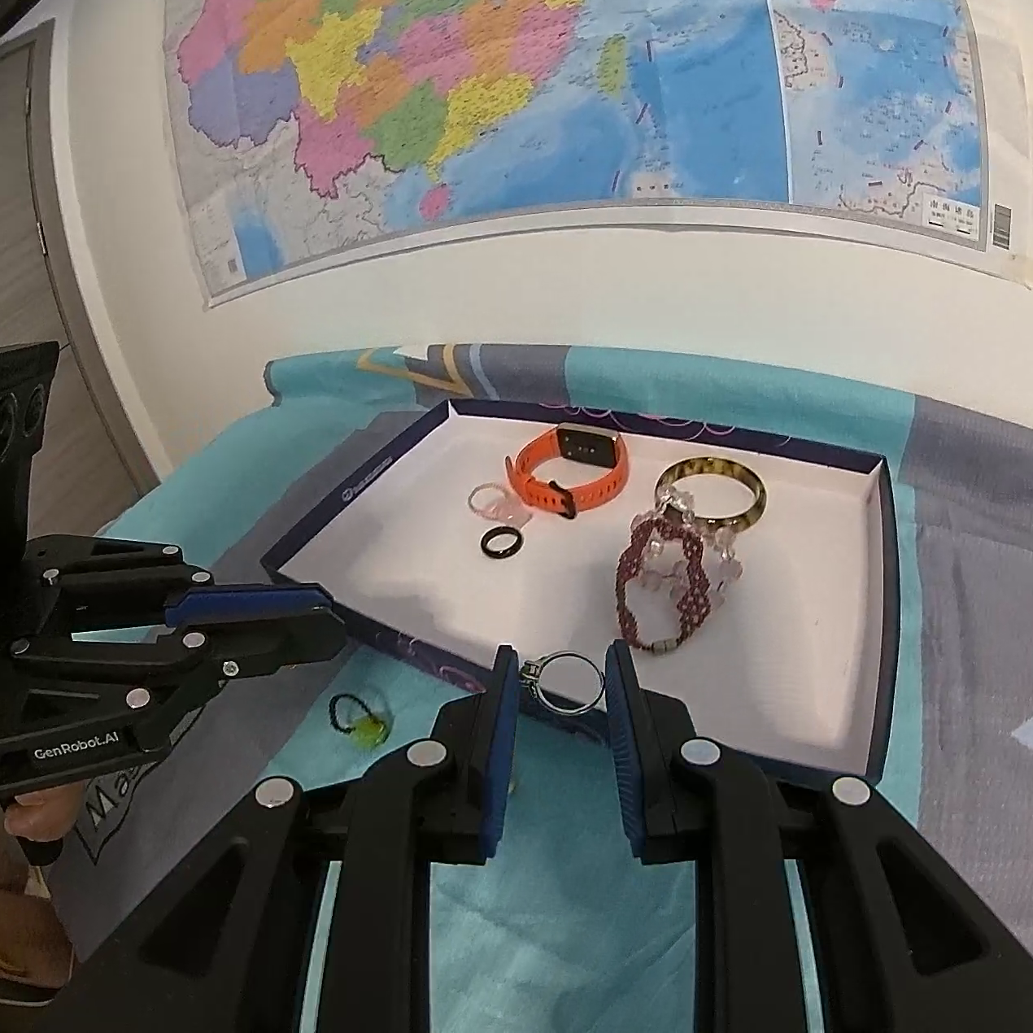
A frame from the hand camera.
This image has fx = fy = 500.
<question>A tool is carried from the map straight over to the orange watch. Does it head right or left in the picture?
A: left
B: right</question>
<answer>B</answer>
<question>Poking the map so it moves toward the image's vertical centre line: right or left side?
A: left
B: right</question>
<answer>A</answer>
